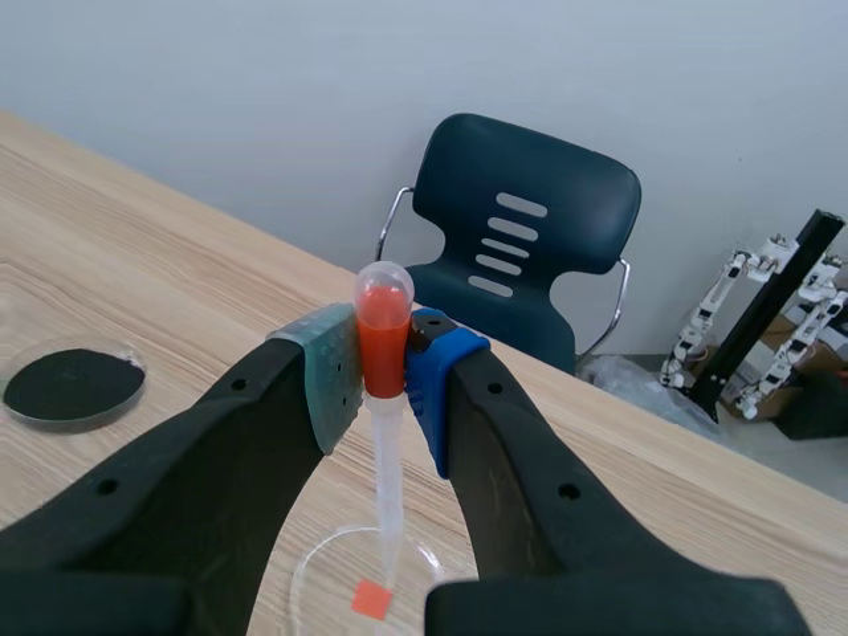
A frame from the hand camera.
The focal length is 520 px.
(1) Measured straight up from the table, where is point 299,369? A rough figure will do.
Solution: 25 cm
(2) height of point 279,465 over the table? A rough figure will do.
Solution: 23 cm
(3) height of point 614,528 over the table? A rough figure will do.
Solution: 26 cm
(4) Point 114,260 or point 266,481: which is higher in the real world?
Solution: point 266,481
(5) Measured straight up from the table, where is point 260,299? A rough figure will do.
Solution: 0 cm
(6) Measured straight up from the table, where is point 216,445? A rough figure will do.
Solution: 25 cm
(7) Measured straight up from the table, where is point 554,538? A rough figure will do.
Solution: 26 cm
